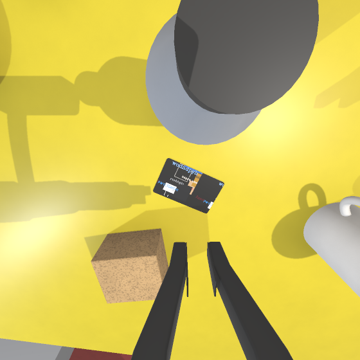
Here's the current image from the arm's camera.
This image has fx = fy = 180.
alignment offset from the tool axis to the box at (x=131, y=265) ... Left 7.5 centimetres / down 8.7 centimetres.
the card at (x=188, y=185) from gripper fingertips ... 12.1 centimetres.
